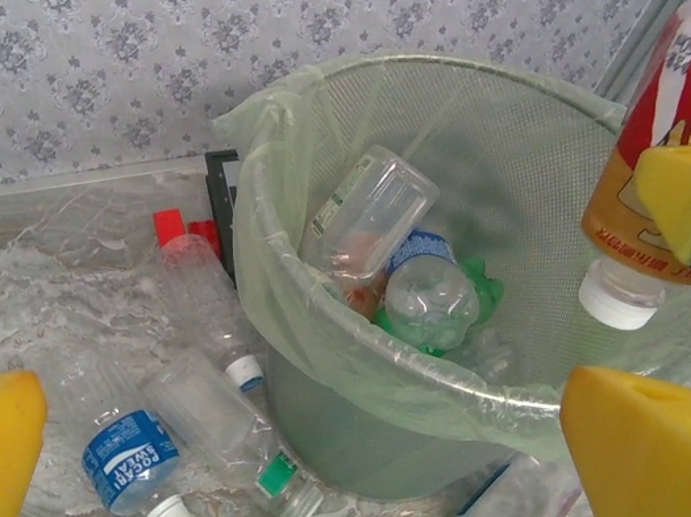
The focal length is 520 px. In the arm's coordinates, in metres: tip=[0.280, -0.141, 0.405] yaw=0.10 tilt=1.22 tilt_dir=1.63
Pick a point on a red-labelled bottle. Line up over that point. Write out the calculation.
Red-labelled bottle: pixel (620, 201)
Where the gripper would land: below the image
Error right in the image: about 0.133 m
Error up in the image: about 0.104 m
Image right, in the arm's axes = (cos(yaw), sin(yaw)) = (cos(0.10), sin(0.10)) = (0.995, 0.100)
Image up, in the arm's axes = (-sin(yaw), cos(yaw)) = (-0.100, 0.995)
Move = error right * image right + error up * image up = 0.133 * (0.995, 0.100) + 0.104 * (-0.100, 0.995) = (0.122, 0.117) m
Target = tip + move = (0.280, -0.141) + (0.122, 0.117) = (0.402, -0.024) m
Length of the move = sqrt(0.122^2 + 0.117^2) = 0.169 m
Lined up before the move (within 0.02 m)? 0.169 >= 0.02, so no
